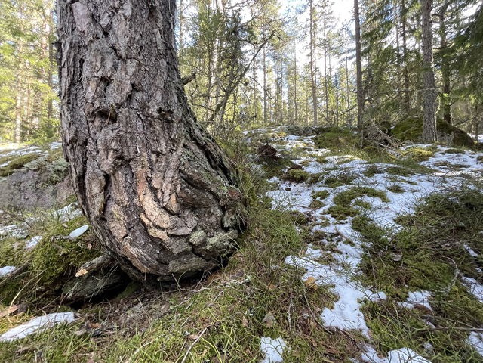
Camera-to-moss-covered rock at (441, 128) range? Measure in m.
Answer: roughly 4.5 m
